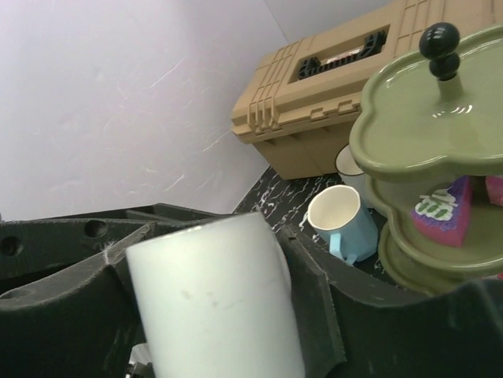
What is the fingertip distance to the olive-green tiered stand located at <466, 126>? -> Close to 25.6 cm.
